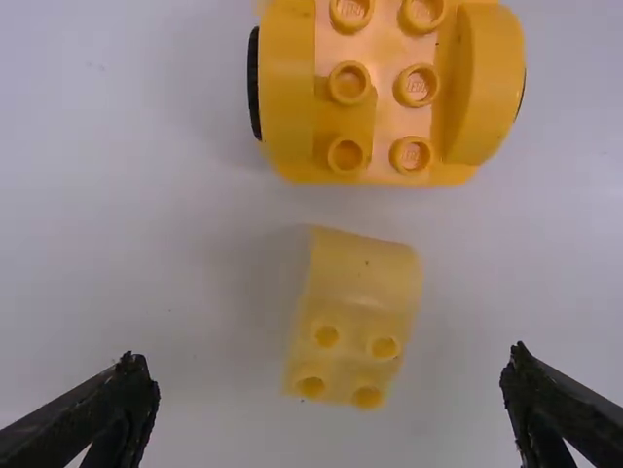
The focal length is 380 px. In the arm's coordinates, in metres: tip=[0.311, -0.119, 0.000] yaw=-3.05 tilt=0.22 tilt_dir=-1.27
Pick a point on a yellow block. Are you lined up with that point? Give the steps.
Yellow block: pixel (354, 316)
Where the gripper would land: (323, 356)
Offset right in the image ≈ 0.008 m
Offset up in the image ≈ 0.012 m
Image right, in the arm's axes = (cos(yaw), sin(yaw)) = (cos(-3.05), sin(-3.05)) = (-0.996, -0.091)
Image up, in the arm's axes = (-sin(yaw), cos(yaw)) = (0.091, -0.996)
Move = offset right × image right + offset up × image up = 0.008 × (-0.996, -0.091) + 0.012 × (0.091, -0.996) = (-0.007, -0.013) m
Goal = tip + move = (0.311, -0.119) + (-0.007, -0.013) = (0.304, -0.132) m
Length of the move = √((-0.007)² + (-0.013)²) = 0.015 m
Lined up (within 0.02 m)? 0.015 < 0.02, so yes
